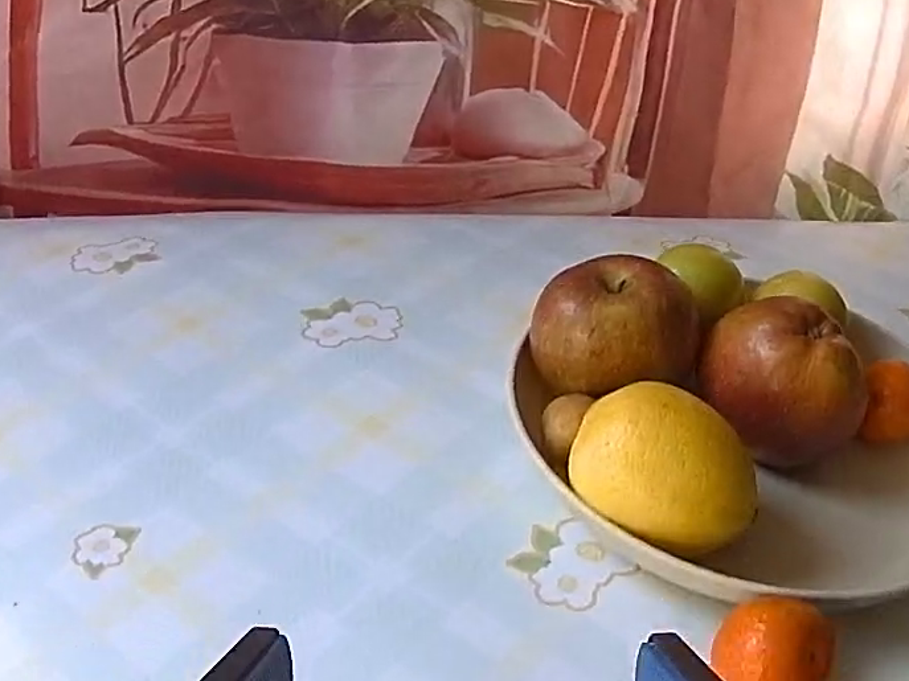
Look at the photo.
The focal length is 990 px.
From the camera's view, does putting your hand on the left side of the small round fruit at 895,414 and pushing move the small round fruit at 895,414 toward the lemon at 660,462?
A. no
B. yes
A.

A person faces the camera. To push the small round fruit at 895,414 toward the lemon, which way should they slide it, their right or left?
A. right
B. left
A.

